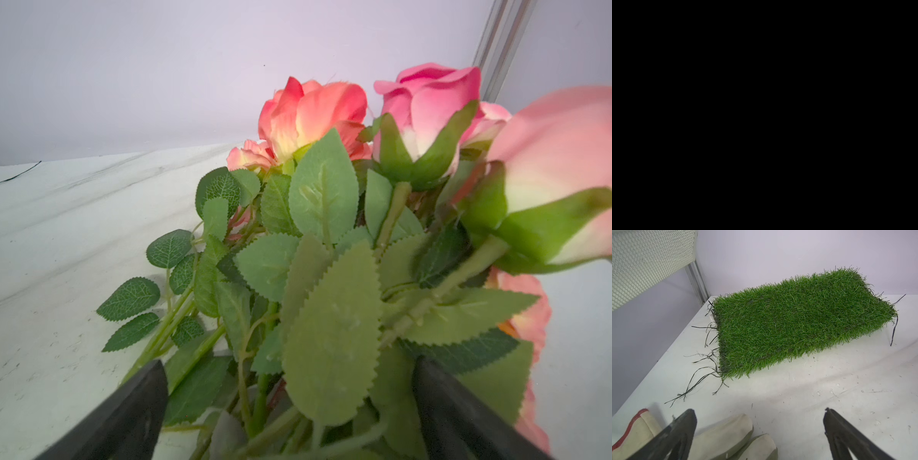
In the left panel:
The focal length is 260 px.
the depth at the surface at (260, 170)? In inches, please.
8.8 in

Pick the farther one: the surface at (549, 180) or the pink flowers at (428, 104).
the pink flowers at (428, 104)

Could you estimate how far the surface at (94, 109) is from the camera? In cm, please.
33.8 cm

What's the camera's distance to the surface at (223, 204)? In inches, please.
7.1 in

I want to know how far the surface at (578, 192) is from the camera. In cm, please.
8.3 cm

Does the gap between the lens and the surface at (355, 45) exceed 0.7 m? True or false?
false

